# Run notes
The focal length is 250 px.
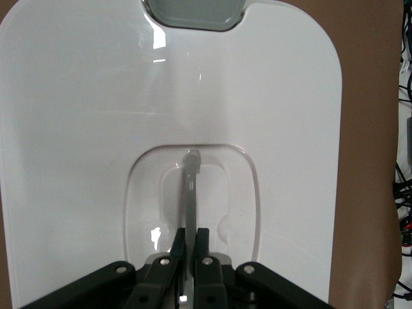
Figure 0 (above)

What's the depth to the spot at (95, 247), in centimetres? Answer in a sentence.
The spot at (95, 247) is at a depth of 16.3 centimetres.

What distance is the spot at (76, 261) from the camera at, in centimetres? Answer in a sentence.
The range from the camera to the spot at (76, 261) is 15.9 centimetres.

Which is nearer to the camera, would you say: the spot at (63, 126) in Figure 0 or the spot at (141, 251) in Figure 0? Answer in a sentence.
Checking the spot at (63, 126) in Figure 0 against the spot at (141, 251) in Figure 0, the one with less depth is the spot at (63, 126) in Figure 0.

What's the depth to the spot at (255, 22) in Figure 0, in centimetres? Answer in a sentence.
The z-distance from the camera to the spot at (255, 22) in Figure 0 is 15.6 centimetres.

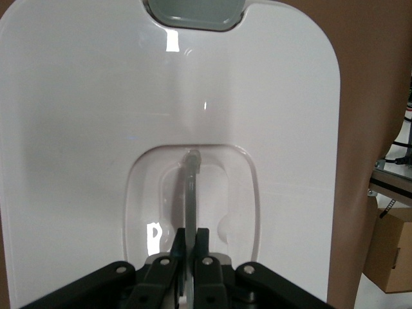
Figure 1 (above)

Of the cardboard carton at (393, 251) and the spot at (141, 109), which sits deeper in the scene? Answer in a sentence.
When the cardboard carton at (393, 251) and the spot at (141, 109) are compared by camera distance, the farther is the cardboard carton at (393, 251).

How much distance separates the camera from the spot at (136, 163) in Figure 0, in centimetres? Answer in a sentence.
From the lens, the spot at (136, 163) in Figure 0 is about 16.2 centimetres away.

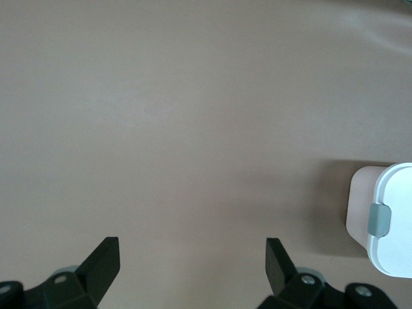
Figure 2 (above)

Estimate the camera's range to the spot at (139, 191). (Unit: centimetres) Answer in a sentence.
Looking through the camera, the spot at (139, 191) is about 64.1 centimetres away.

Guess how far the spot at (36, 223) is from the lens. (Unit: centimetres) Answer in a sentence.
In this image, the depth of the spot at (36, 223) is roughly 64.5 centimetres.

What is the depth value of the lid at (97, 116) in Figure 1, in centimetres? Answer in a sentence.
The estimated depth of the lid at (97, 116) in Figure 1 from the camera is 15.3 centimetres.

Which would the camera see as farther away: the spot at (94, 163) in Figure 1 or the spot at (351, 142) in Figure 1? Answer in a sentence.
Depth comparison of the spot at (94, 163) in Figure 1 and the spot at (351, 142) in Figure 1: the farther is the spot at (351, 142) in Figure 1.

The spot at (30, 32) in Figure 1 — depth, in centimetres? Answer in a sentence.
In camera coordinates, the spot at (30, 32) in Figure 1 has a depth of 13.9 centimetres.

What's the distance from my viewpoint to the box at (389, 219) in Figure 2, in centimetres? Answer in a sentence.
The camera sees the box at (389, 219) in Figure 2 at a depth of 49.4 centimetres.

